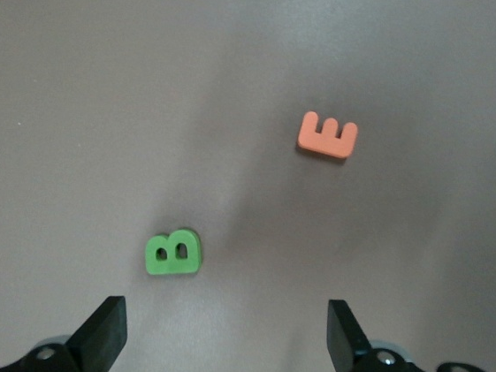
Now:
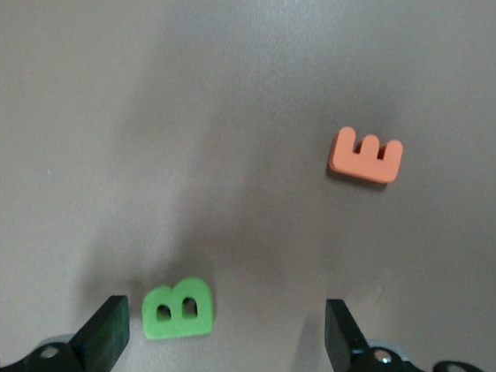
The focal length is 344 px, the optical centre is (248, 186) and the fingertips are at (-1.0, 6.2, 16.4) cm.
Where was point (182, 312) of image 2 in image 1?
[176, 254]
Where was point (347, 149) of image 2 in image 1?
[311, 130]
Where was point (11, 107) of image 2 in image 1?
[53, 94]
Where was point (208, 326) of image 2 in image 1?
[196, 266]
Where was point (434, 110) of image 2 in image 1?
[389, 99]
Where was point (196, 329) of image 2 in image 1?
[186, 268]
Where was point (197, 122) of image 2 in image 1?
[191, 106]
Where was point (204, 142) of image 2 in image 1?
[196, 123]
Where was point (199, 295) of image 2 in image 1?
[189, 242]
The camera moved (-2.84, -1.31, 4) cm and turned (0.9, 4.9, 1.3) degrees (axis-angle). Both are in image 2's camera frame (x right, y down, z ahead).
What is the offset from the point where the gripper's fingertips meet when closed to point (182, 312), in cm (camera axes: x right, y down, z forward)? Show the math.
Same point in image 1: (176, 254)
Lens distortion: small
Corrected for the turn = (176, 254) rotated by (-0.9, -4.9, -1.3) degrees = (146, 263)
Parallax in y = 263 - 312 = -49 px
Pixels from centre = 263 - 186 = 77 px
Depth = (focal length * move down - pixels from centre * move ahead) / parallax = (344 * (-1.31) - 77 * 4) / (-49) = (-450.64 - 308) / (-49) = -758.64 / (-49) = 15.5 cm
Right of the camera = (x - centre x) * depth / focal length = (182 - 248) * 15.5 / 344 = -3.0 cm
Down from the camera = (y - centre y) * depth / focal length = (312 - 186) * 15.5 / 344 = 5.7 cm
Offset = (right, down, depth) - fingertips = (-3.0, 5.7, 15.5) - (-1.0, 6.2, 16.4) = (-2.0, -0.5, -0.9) cm
Between the fingers? yes
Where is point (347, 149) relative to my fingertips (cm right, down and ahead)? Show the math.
Same point in image 1: (311, 130)
Lens distortion: small
Corrected for the turn = (311, 130) rotated by (-0.9, -4.9, -1.3) degrees = (280, 135)
Parallax in x = 280 - 347 = -67 px
Pixels from centre = 280 - 248 = 32 px
Depth = (focal length * move right - pixels from centre * move ahead) / parallax = (344 * (-2.84) - 32 * 4) / (-67) = (-976.96 - 128) / (-67) = -1104.96 / (-67) = 16.5 cm
Right of the camera = (x - centre x) * depth / focal length = (347 - 248) * 16.5 / 344 = 4.7 cm
Down from the camera = (y - centre y) * depth / focal length = (149 - 186) * 16.5 / 344 = -1.8 cm
Offset = (right, down, depth) - fingertips = (4.7, -1.8, 16.5) - (-1.0, 6.2, 16.4) = (5.7, -8.0, 0.1) cm
Between the fingers? no
